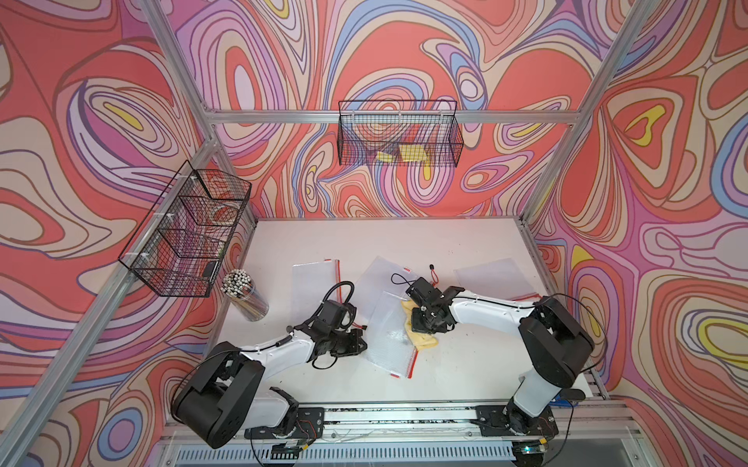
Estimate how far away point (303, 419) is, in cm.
74.8
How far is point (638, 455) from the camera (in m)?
0.710
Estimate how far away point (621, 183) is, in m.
0.776
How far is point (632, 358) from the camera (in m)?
0.752
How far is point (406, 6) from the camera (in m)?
0.738
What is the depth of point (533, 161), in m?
1.070
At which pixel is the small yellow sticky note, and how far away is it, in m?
(386, 157), 0.839 m
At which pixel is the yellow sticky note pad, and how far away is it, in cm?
(410, 151), 91.5 cm
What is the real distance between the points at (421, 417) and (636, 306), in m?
0.630
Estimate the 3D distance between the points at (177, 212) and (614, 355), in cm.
127.0
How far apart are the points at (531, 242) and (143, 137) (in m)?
1.352
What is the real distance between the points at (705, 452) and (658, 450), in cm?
12.4
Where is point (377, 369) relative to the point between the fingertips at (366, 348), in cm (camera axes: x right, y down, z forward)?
3.4, 5.1, -2.9
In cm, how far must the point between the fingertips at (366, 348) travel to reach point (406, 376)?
14.2
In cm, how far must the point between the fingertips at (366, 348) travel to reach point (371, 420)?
18.7
